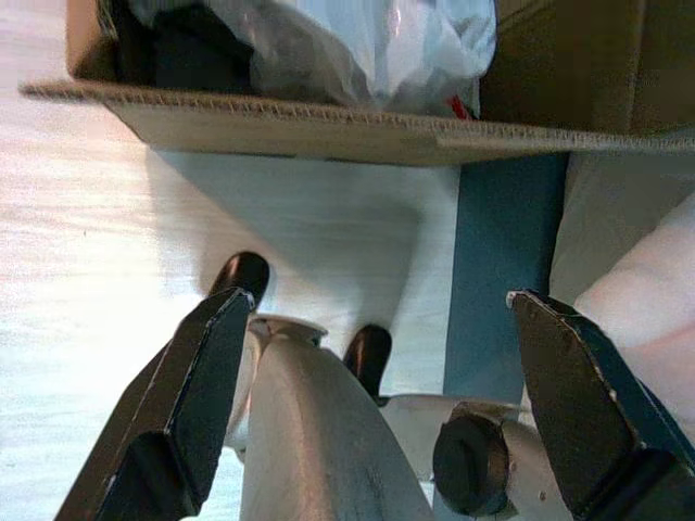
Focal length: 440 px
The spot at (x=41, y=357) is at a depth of 53.9 cm.
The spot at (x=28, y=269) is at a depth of 52.0 cm.
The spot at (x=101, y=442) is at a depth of 6.6 cm.
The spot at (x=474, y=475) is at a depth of 30.1 cm.
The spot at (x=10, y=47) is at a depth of 47.9 cm.
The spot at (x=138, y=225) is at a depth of 54.8 cm.
